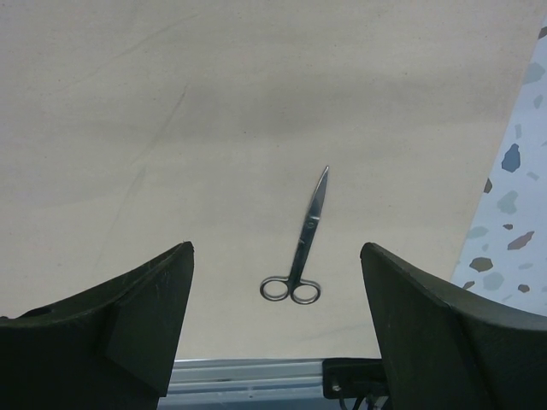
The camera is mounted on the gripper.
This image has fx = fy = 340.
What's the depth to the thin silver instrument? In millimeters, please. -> approx. 285 mm
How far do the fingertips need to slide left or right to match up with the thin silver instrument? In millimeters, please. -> right: 12 mm
